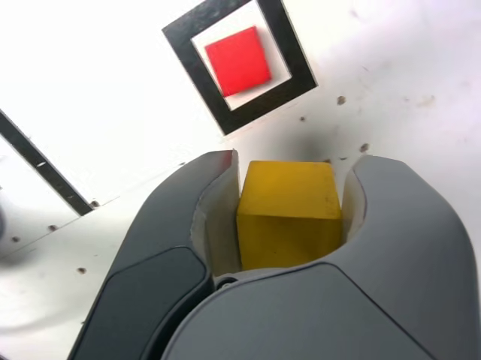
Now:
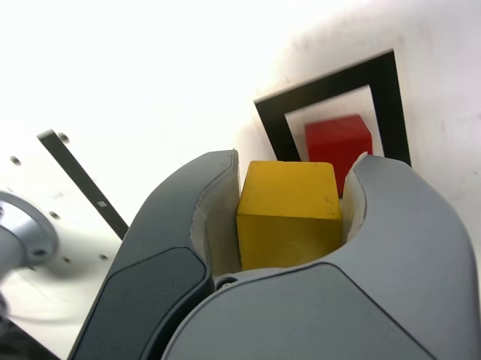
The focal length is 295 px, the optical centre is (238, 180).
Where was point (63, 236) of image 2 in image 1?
[9, 211]
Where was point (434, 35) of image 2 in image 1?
out of view
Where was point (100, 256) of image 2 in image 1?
[49, 228]
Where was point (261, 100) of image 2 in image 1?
[168, 26]
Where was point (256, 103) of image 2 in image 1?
[164, 30]
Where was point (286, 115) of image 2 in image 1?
[193, 40]
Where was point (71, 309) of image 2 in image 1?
[31, 302]
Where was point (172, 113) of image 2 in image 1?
[92, 53]
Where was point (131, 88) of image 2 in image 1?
[49, 33]
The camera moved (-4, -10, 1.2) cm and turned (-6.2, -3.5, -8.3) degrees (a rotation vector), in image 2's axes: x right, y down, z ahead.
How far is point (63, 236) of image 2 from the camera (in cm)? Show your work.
In image 1: (9, 211)
Lens distortion: small
Corrected for the turn = (9, 211) rotated by (6.2, 3.5, 8.3) degrees = (37, 148)
Shift in y = 148 - 236 = -88 px
Pixels from centre = 148 - 180 = -32 px
Depth = (focal length * move down - pixels from centre * move ahead) / shift = (295 * (-10) - (-32) * 1.2) / (-88) = (-2950 - (-38.4)) / (-88) = -2911.6 / (-88) = 33.1 cm
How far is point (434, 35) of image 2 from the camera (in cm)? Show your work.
In image 1: out of view, so can't triangulate
Depth by eye ~ 18.2 cm
